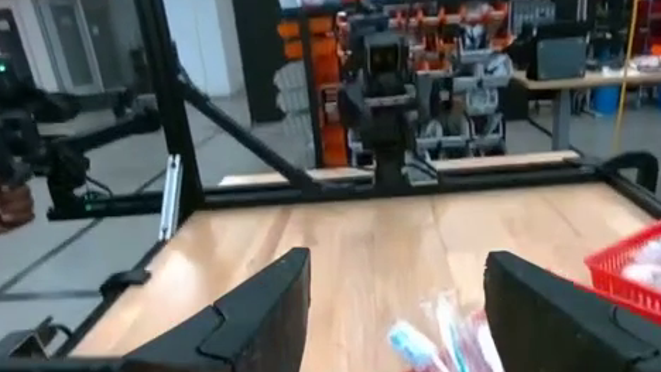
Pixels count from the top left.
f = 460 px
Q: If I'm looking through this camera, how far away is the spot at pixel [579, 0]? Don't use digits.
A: Four hundred twenty-three centimetres
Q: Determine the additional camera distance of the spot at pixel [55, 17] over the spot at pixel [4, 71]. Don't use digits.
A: Four hundred centimetres
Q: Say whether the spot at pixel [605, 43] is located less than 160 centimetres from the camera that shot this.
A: Nope
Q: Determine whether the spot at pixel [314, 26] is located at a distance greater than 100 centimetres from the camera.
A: Yep
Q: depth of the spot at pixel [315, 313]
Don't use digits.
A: Fifty-one centimetres
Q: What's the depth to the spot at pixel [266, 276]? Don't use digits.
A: Nine centimetres
